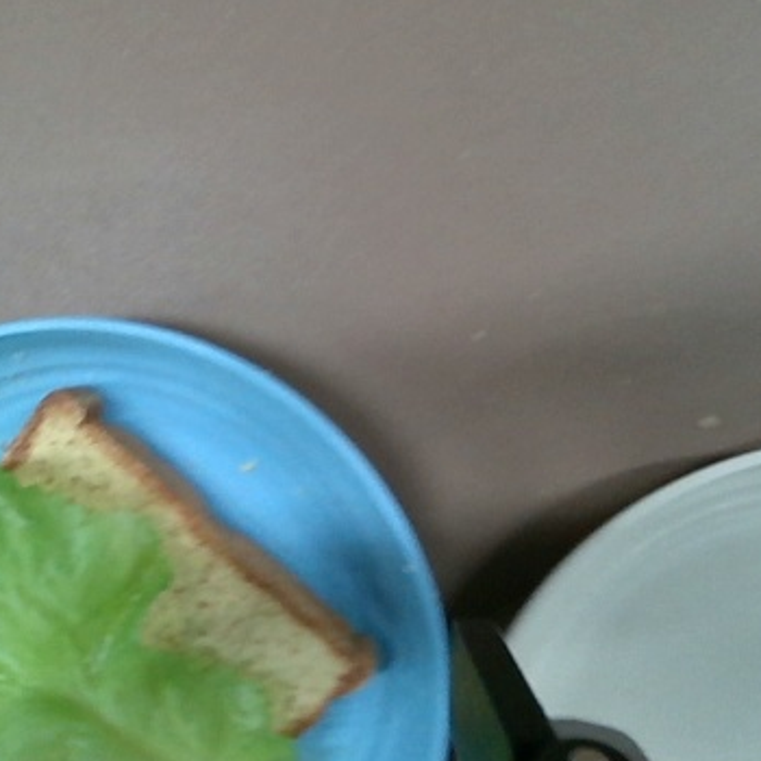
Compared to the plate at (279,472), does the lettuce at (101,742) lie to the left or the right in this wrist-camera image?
left
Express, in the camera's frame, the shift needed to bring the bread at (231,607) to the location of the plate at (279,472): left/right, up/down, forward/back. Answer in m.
0.013 m to the right; 0.035 m up; 0.007 m forward
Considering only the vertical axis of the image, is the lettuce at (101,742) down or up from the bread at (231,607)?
down
